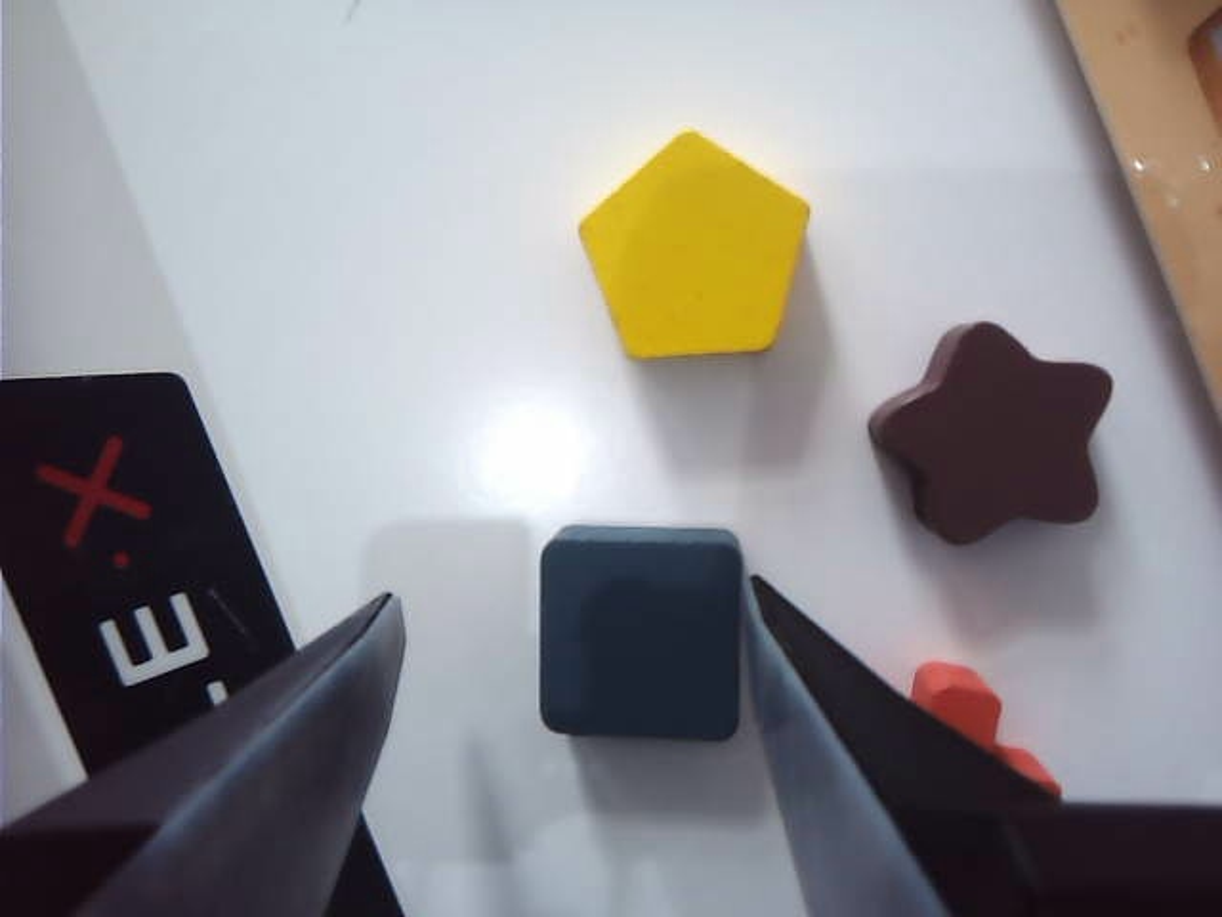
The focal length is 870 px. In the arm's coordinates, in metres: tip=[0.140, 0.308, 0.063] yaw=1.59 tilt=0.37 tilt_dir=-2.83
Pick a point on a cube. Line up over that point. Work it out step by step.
Cube: at (644, 633)
Going straight down, the gripper lands at: (572, 606)
Error right in the image ≈ 0.012 m
Error up in the image ≈ -0.003 m
Image right, in the arm's axes = (cos(yaw), sin(yaw)) = (cos(1.59), sin(1.59)) = (-0.019, 1.000)
Image up, in the arm's axes = (-sin(yaw), cos(yaw)) = (-1.000, -0.019)
Move = error right × image right + error up × image up = 0.012 × (-0.019, 1.000) + (-0.003) × (-1.000, -0.019) = (0.003, 0.012) m
Goal = tip + move = (0.140, 0.308) + (0.003, 0.012) = (0.143, 0.320) m
Distance to move = √(0.003² + 0.012²) = 0.012 m
Lined up before moving (within 0.02 m)? 0.012 < 0.02, so yes
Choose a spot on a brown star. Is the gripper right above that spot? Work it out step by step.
Brown star: at (993, 430)
Going straight down, the gripper lands at: (572, 606)
Error right in the image ≈ 0.062 m
Error up in the image ≈ 0.034 m
Image right, in the arm's axes = (cos(yaw), sin(yaw)) = (cos(1.59), sin(1.59)) = (-0.019, 1.000)
Image up, in the arm's axes = (-sin(yaw), cos(yaw)) = (-1.000, -0.019)
Move = error right × image right + error up × image up = 0.062 × (-0.019, 1.000) + 0.034 × (-1.000, -0.019) = (-0.035, 0.061) m
Goal = tip + move = (0.140, 0.308) + (-0.035, 0.061) = (0.105, 0.369) m
Distance to move = √((-0.035)² + 0.061²) = 0.070 m
Lined up (within 0.02 m)? 0.070 ≥ 0.02, so no
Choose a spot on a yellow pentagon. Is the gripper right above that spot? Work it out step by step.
Yellow pentagon: at (692, 247)
Going straight down, the gripper lands at: (572, 606)
Error right in the image ≈ 0.014 m
Error up in the image ≈ 0.058 m
Image right, in the arm's axes = (cos(yaw), sin(yaw)) = (cos(1.59), sin(1.59)) = (-0.019, 1.000)
Image up, in the arm's axes = (-sin(yaw), cos(yaw)) = (-1.000, -0.019)
Move = error right × image right + error up × image up = 0.014 × (-0.019, 1.000) + 0.058 × (-1.000, -0.019) = (-0.058, 0.013) m
Goal = tip + move = (0.140, 0.308) + (-0.058, 0.013) = (0.082, 0.321) m
Distance to move = √((-0.058)² + 0.013²) = 0.059 m
Lined up (within 0.02 m)? 0.059 ≥ 0.02, so no
